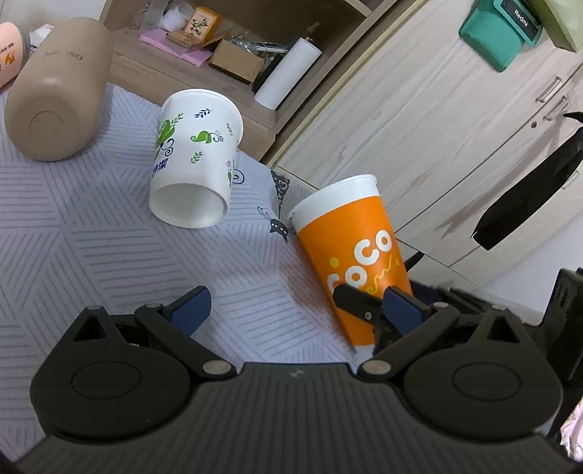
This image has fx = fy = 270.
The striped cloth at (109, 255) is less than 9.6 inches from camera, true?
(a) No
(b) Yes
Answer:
(b)
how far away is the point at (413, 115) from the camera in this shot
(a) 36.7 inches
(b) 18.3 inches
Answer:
(b)
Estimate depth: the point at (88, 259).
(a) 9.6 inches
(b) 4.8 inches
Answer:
(b)
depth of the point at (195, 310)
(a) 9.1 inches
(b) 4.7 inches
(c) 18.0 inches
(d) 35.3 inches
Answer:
(b)
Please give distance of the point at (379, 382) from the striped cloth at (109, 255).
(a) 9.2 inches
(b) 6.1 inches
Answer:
(b)
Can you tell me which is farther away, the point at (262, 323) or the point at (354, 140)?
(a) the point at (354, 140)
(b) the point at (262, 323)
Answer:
(a)
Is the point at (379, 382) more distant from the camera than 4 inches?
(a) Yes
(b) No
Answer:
(b)
